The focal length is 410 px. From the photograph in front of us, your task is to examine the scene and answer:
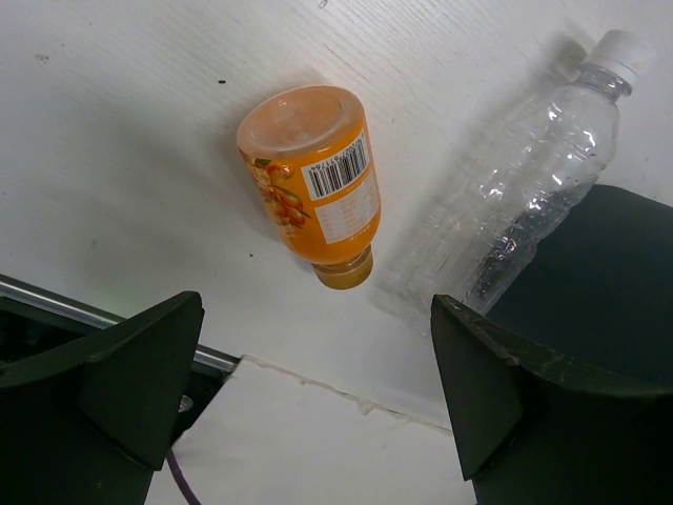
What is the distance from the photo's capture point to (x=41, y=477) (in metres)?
0.072

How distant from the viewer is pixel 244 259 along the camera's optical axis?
28.3 cm

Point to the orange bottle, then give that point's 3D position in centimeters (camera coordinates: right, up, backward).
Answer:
[310,184], at (-0.8, 3.2, -18.6)

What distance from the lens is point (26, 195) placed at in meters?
0.232

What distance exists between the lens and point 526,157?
0.260 meters

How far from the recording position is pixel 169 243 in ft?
0.871

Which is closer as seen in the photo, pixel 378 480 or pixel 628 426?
pixel 628 426

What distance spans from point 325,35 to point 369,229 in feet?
0.354

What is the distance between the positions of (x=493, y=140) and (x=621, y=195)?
4.33 inches

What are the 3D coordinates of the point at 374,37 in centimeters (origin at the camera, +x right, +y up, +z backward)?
(2.6, 12.2, -22.7)

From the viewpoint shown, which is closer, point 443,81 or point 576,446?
point 576,446

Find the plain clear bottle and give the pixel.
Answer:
(526, 179)

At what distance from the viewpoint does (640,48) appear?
216mm

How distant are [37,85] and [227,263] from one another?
142mm

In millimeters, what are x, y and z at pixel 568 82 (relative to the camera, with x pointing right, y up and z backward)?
(156, 113, -266)

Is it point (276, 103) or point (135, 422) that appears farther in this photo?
point (276, 103)

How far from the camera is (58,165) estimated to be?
227 mm

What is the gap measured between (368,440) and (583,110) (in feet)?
1.122

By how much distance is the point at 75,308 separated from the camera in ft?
0.898
